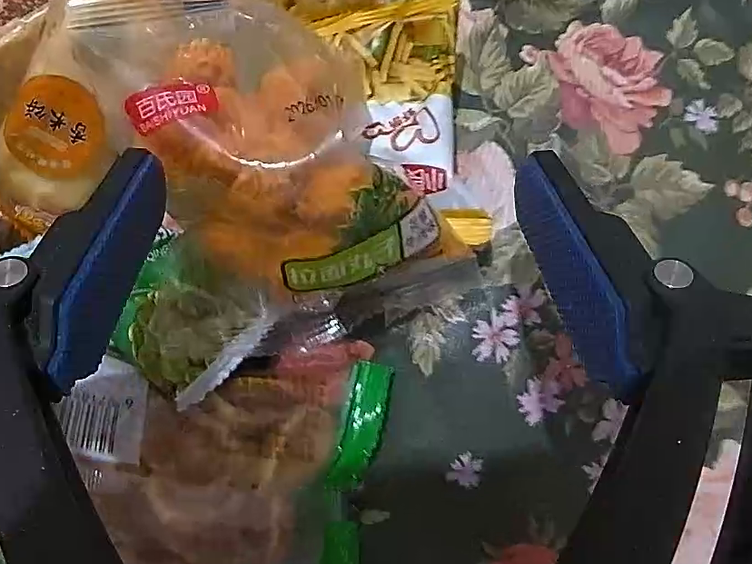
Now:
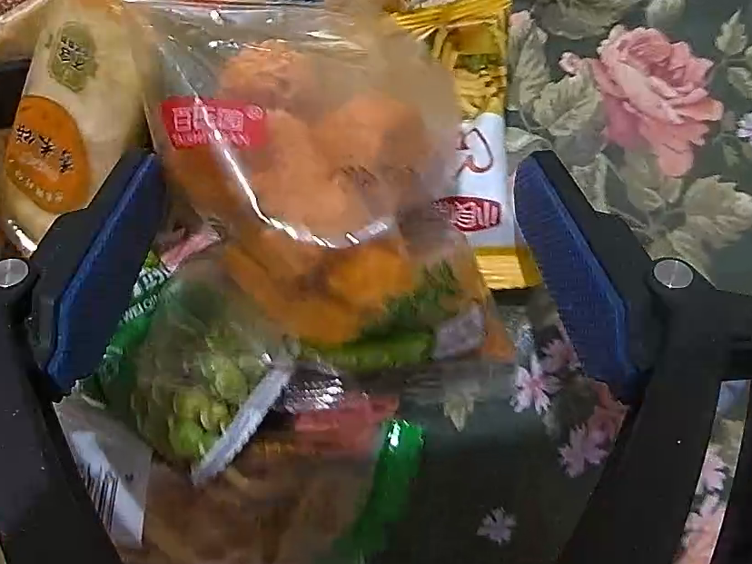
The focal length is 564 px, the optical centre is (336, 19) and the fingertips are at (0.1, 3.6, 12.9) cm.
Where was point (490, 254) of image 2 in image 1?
[449, 217]
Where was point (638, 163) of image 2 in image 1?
[589, 141]
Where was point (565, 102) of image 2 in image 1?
[523, 88]
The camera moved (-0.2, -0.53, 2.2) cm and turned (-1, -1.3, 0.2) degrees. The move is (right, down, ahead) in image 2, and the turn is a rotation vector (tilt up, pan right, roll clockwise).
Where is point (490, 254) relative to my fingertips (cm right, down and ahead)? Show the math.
In image 1: (449, 217)
Lens distortion: too large to triangulate
Depth by eye ≈ 12.2 cm
Right of the camera ≈ 3.7 cm
Down from the camera ≈ 5.6 cm
Offset = (right, down, depth) − fingertips = (3.7, 5.6, 12.2) − (0.1, 3.6, 12.9) = (3.6, 2.0, -0.7) cm
Is that point where the fingertips would close? maybe
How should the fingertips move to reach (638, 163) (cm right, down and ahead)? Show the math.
In image 1: (589, 141)
Lens distortion: too large to triangulate
Depth by eye ≈ 14.6 cm
Right of the camera ≈ 9.0 cm
Down from the camera ≈ 4.3 cm
Offset = (right, down, depth) − fingertips = (9.0, 4.3, 14.6) − (0.1, 3.6, 12.9) = (8.9, 0.7, 1.7) cm
Is that point where the fingertips would close? no
